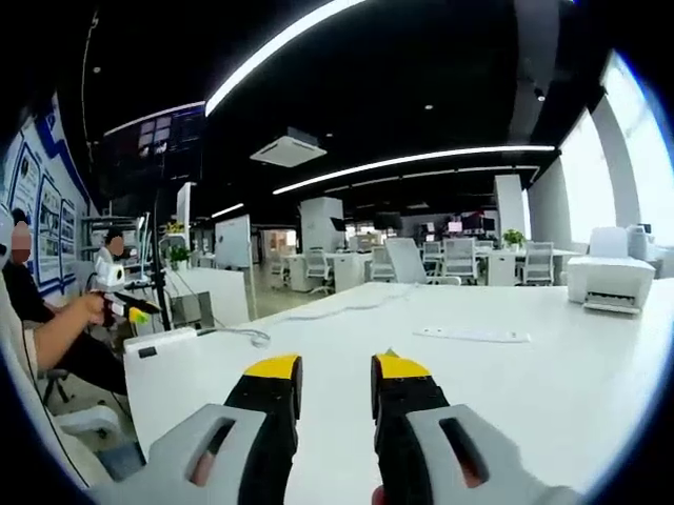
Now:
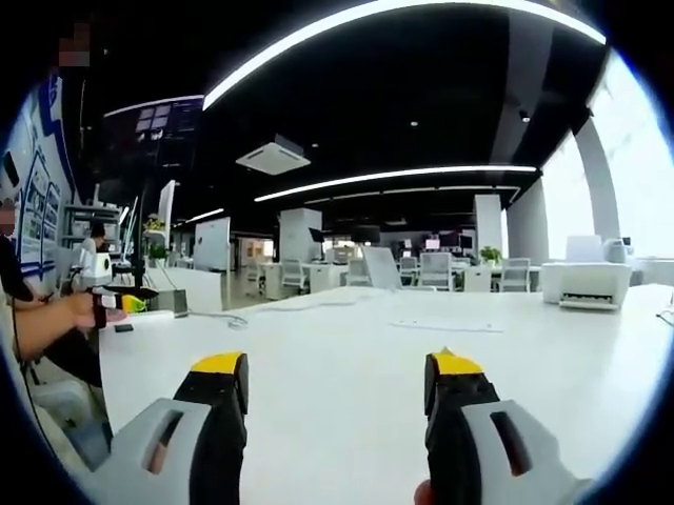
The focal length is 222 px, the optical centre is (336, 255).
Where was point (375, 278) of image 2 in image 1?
[399, 270]
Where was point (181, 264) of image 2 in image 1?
[204, 262]
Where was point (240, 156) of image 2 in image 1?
[254, 151]
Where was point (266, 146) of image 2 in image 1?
[280, 140]
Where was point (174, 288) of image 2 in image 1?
[198, 291]
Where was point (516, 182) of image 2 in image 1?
[535, 162]
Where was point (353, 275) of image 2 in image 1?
[377, 263]
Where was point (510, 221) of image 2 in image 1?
[531, 201]
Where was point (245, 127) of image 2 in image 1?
[256, 123]
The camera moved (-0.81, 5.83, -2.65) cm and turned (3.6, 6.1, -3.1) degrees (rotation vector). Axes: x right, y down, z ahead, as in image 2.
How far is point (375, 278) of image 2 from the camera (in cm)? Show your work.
Same point in image 1: (399, 270)
Lens distortion: small
Without the rotation = (399, 270) rotated by (-3.6, -6.1, 3.1) degrees = (373, 286)
Shift in y = 286 - 278 = 8 px, too small to triangulate
Estimated depth: about 145.1 cm
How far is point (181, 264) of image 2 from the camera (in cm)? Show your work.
Same point in image 1: (204, 262)
Lens distortion: too large to triangulate
Estimated depth: about 407.1 cm
